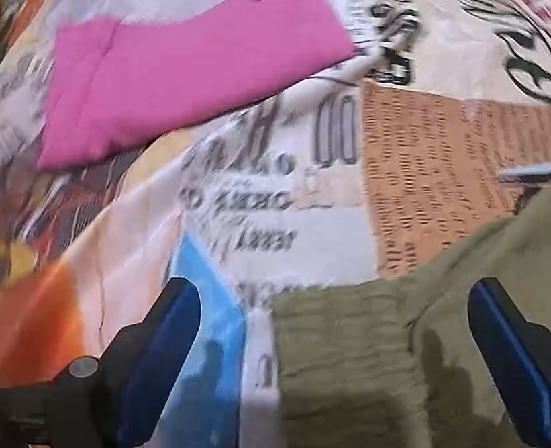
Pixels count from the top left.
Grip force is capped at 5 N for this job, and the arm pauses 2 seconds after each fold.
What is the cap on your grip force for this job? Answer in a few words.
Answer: 5 N
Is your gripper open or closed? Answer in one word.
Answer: Open
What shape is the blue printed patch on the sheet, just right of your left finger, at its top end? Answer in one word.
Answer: Pointed
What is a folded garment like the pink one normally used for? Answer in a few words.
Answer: Wearing as clothing
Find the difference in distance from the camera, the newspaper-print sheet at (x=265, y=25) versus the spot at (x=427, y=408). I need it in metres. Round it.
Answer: 0.16 m.
